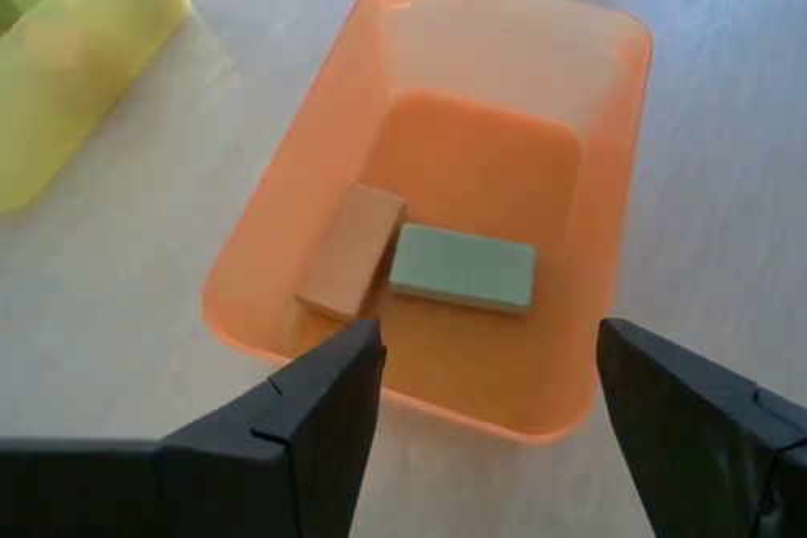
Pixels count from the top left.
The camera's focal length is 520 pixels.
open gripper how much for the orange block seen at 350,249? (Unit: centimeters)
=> 2.6
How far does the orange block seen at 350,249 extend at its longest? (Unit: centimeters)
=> 6.0
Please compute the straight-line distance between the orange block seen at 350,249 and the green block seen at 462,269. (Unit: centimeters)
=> 4.9
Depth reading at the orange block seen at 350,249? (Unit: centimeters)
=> 22.4
